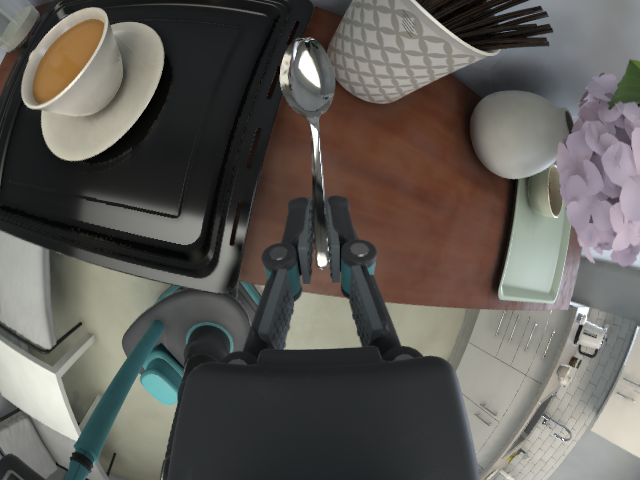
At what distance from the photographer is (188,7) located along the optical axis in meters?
0.165

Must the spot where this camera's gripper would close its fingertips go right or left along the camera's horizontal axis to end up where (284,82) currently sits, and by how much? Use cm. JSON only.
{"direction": "left", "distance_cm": 1.8}

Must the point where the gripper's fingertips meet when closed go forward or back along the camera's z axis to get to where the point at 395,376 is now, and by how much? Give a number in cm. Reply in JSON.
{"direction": "back", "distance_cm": 8.7}

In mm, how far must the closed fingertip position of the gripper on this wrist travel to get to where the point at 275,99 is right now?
136

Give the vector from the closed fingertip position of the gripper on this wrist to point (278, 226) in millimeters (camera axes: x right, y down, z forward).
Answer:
(-39, -6, 95)

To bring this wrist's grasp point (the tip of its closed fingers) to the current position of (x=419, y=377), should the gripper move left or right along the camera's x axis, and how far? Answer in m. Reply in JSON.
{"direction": "right", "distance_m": 0.023}

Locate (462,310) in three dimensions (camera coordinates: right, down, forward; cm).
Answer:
(112.9, 55.9, 170.1)

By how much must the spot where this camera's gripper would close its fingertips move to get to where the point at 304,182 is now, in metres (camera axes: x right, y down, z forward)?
(-0.015, -0.049, 0.096)

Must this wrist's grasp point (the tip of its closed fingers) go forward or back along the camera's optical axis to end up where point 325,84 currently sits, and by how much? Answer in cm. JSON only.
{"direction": "back", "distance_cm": 2.2}

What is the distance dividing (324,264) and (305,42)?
0.134 metres

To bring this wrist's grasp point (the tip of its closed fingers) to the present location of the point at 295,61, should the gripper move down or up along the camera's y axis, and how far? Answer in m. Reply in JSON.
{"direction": "up", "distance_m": 0.087}

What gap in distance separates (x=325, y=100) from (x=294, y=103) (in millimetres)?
17

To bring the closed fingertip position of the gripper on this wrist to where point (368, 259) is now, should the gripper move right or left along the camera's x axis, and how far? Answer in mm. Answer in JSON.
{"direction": "right", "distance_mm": 19}

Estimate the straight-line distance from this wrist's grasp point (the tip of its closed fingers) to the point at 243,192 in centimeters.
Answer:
9.4

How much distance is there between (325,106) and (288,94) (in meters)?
0.020

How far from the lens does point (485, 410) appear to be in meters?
1.198

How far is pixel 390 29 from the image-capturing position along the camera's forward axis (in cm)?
12.4

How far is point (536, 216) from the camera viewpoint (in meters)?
0.362

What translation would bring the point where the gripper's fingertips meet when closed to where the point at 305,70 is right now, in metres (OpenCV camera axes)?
(-0.007, -0.084, -0.025)

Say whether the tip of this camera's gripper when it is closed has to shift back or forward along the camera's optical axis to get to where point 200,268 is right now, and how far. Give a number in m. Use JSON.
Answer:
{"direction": "forward", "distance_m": 0.064}
